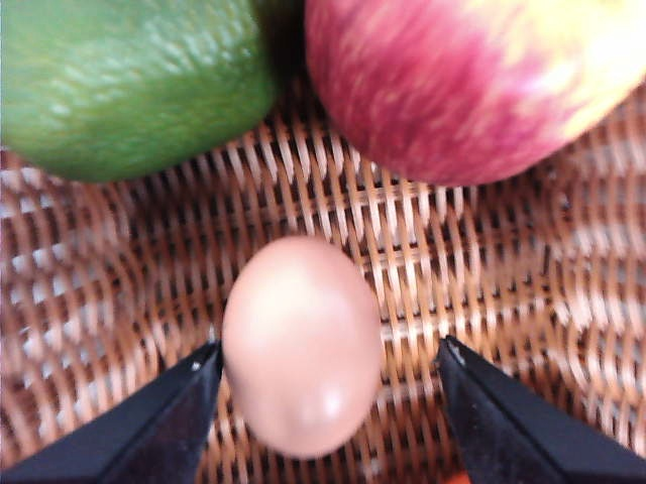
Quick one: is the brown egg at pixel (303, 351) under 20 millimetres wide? no
